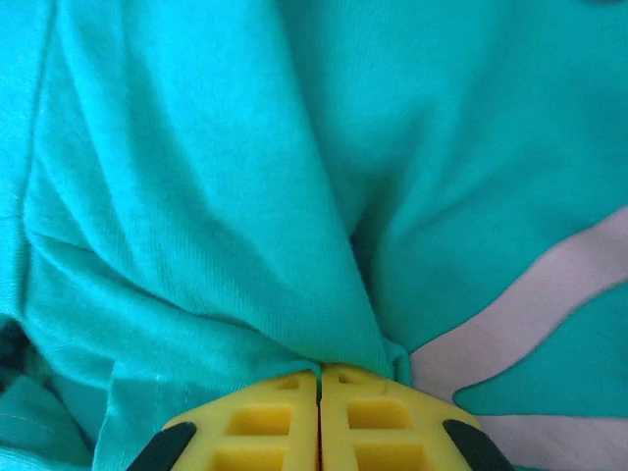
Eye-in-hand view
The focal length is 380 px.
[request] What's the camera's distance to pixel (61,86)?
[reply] 9.1 centimetres
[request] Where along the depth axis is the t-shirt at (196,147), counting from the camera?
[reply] 8.4 centimetres
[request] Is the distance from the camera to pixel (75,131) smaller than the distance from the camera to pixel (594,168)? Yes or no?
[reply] no
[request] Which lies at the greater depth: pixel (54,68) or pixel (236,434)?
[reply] pixel (54,68)
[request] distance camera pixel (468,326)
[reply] 8.4 centimetres
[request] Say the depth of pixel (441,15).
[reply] 7.4 centimetres
